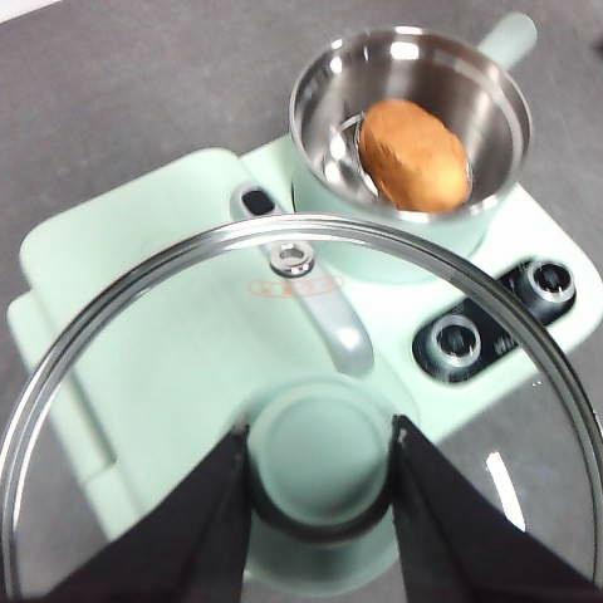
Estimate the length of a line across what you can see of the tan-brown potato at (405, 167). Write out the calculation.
Real size ≈ 5.9 cm
Endpoints: (381, 194), (444, 125)
Size in the image = √((444 − 381)² + (194 − 125)²) = 93 px
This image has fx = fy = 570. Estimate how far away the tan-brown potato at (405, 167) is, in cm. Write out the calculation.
Distance from the camera = focal length × real size / size in the image = 570 × 5.9 / 93 = 36.2 cm
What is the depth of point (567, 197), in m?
0.523
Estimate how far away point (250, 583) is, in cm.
13.8
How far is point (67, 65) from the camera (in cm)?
56.2
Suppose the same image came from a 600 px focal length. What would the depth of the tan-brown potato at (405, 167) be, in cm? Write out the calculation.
Distance from the camera = focal length × real size / size in the image = 600 × 5.9 / 93 = 38.1 cm
